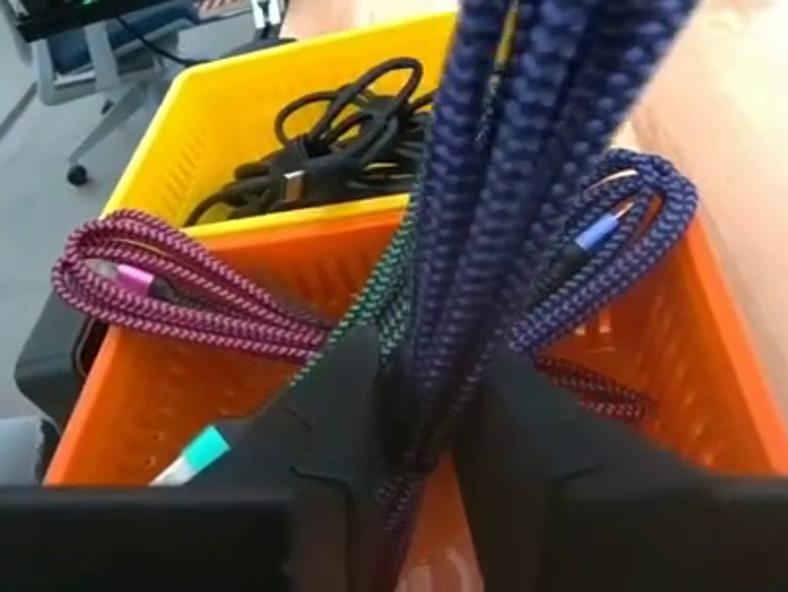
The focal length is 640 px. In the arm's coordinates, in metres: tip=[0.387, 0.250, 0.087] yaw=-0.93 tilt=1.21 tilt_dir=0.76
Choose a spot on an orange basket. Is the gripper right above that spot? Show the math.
Orange basket: at (663, 340)
Where the gripper would land: (502, 565)
Offset right in the image ~ 0.052 m
Offset up in the image ~ 0.033 m
Image right, in the arm's axes = (cos(yaw), sin(yaw)) = (cos(-0.93), sin(-0.93)) = (0.598, -0.802)
Image up, in the arm's axes = (-sin(yaw), cos(yaw)) = (0.802, 0.598)
Move = offset right * image right + offset up * image up = 0.052 * (0.598, -0.802) + 0.033 * (0.802, 0.598) = (0.058, -0.022) m
Target = tip + move = (0.387, 0.250) + (0.058, -0.022) = (0.445, 0.228) m
Distance to move = sqrt(0.058**2 + (-0.022)**2) = 0.062 m
Lined up (within 0.02 m)? 0.062 >= 0.02, so no
